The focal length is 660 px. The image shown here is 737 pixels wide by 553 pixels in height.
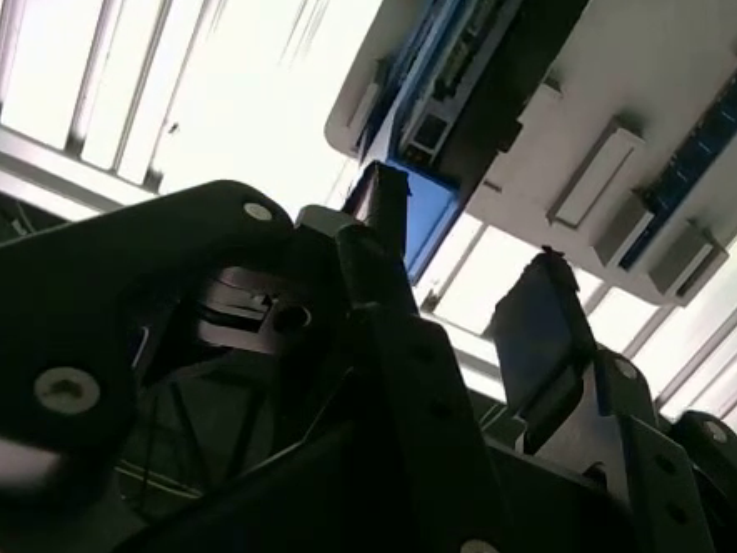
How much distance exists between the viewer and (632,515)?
0.079 metres

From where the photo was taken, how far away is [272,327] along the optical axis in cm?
10.7

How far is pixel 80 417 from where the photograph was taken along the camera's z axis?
6.4 centimetres

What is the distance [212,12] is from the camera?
301mm

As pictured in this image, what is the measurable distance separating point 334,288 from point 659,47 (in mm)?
246

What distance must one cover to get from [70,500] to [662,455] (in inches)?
2.94

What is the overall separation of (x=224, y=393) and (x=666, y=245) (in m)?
1.202

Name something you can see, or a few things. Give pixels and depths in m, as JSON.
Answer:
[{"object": "disk", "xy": [472, 37], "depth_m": 0.152}]

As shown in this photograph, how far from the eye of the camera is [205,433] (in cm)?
144.7

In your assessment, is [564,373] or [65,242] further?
[564,373]

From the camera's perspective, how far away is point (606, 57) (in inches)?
11.34

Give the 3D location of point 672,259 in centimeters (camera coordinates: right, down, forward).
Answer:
(15.5, -0.9, 32.6)

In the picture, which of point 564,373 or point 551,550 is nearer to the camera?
point 551,550

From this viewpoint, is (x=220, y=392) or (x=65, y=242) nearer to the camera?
(x=65, y=242)

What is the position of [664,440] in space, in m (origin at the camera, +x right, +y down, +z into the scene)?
(0.044, 0.024, 0.094)

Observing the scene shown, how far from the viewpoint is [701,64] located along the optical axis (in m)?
0.287

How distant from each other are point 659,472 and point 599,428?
0.014 meters

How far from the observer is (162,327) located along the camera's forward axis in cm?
9.4
